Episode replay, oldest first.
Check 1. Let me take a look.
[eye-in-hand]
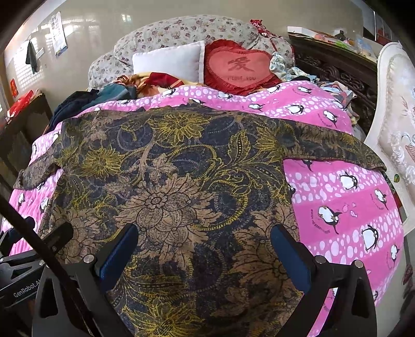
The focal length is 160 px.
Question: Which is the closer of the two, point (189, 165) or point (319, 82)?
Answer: Point (189, 165)

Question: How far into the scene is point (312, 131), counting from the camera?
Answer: 261 millimetres

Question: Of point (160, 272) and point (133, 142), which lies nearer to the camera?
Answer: Point (160, 272)

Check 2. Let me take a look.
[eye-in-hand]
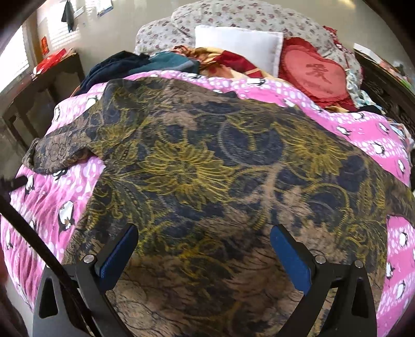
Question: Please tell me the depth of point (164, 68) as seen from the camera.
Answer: 417 millimetres

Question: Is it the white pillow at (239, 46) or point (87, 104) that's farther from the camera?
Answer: The white pillow at (239, 46)

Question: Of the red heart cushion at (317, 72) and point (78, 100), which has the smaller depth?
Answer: Point (78, 100)

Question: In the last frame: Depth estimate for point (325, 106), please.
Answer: 436 millimetres

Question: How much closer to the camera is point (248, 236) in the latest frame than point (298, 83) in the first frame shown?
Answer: 254 millimetres

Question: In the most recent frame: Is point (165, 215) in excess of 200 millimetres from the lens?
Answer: No

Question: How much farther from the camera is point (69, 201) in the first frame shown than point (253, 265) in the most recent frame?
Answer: 74 millimetres

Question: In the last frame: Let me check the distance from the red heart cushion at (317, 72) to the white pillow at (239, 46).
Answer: 348 millimetres

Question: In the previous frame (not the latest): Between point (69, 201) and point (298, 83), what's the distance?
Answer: 697 millimetres

